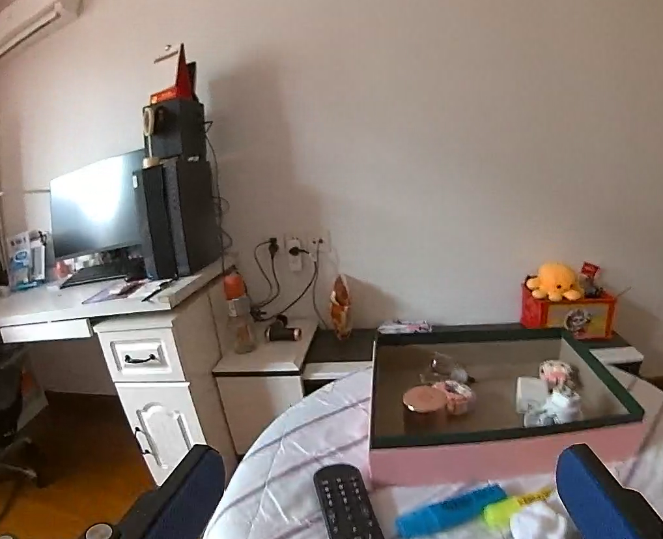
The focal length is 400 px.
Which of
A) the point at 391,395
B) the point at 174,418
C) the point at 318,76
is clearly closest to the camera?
the point at 391,395

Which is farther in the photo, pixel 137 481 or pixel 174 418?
pixel 137 481

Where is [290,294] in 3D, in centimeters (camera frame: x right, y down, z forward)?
(-15.4, 9.3, 151.2)

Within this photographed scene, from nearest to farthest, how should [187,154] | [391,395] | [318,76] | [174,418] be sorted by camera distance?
1. [391,395]
2. [174,418]
3. [187,154]
4. [318,76]

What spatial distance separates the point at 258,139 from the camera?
4.647ft

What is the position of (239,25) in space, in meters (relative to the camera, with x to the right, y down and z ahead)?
(-0.383, -0.959, 1.336)

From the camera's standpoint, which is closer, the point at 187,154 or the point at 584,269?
the point at 187,154

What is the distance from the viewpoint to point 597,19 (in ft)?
3.721

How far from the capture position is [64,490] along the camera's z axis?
1184 millimetres

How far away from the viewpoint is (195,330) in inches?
44.88

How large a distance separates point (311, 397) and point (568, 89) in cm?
145.2

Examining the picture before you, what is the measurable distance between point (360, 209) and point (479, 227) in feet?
1.429

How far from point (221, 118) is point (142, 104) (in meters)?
0.397

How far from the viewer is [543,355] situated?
507 millimetres

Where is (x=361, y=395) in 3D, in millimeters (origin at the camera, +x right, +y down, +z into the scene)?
(36, 158, 489)

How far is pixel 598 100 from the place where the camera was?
121.6cm

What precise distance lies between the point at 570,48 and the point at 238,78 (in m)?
1.267

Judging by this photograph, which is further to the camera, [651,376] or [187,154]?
[651,376]

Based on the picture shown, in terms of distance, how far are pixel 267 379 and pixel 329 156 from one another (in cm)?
78.7

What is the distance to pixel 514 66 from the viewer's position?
1.244m

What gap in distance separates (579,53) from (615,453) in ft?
5.035

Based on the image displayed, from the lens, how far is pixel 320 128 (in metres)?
1.384

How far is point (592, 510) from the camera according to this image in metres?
0.066
